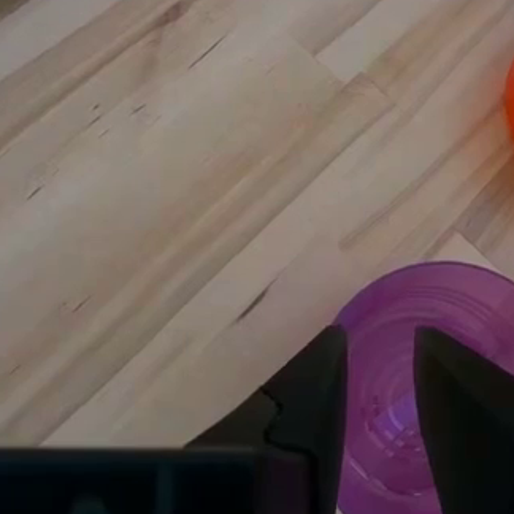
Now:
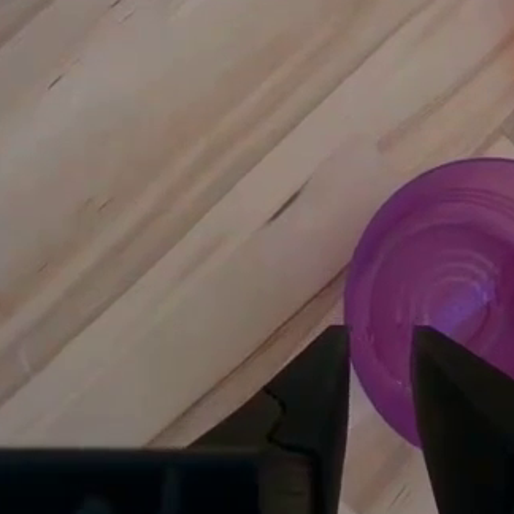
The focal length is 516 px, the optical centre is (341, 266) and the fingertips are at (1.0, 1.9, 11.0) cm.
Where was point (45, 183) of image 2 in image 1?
[20, 288]
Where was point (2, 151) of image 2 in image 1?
out of view
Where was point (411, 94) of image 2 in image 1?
[371, 195]
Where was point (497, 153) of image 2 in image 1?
[451, 251]
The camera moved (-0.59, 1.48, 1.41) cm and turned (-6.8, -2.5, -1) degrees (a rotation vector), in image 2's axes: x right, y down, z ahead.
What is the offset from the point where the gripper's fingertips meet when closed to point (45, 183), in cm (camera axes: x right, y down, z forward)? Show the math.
Same point in image 1: (20, 288)
Lens distortion: small
Without the rotation = (20, 288) rotated by (6.8, 2.5, 1) degrees = (50, 222)
Shift in y = 222 - 183 = 39 px
Pixels from centre = 222 - 266 = -44 px
Depth = (focal length × move down - pixels from centre × move ahead) / shift = (516 × 1.48 - (-44) × 1.41) / 39 = (763.68 - (-62.04)) / 39 = 825.72 / 39 = 21.2 cm
Right of the camera ≈ -12.3 cm
Down from the camera ≈ -3.5 cm
Offset = (right, down, depth) - fingertips = (-12.3, -3.5, 21.2) - (1.0, 1.9, 11.0) = (-13.3, -5.4, 10.2) cm
Between the fingers? no
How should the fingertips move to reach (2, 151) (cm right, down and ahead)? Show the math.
Same point in image 1: out of view, so can't triangulate
Depth ≈ 21.3 cm
Right of the camera ≈ -14.2 cm
Down from the camera ≈ -4.8 cm
Offset = (right, down, depth) - fingertips = (-14.2, -4.8, 21.3) - (1.0, 1.9, 11.0) = (-15.2, -6.7, 10.3) cm
Between the fingers? no
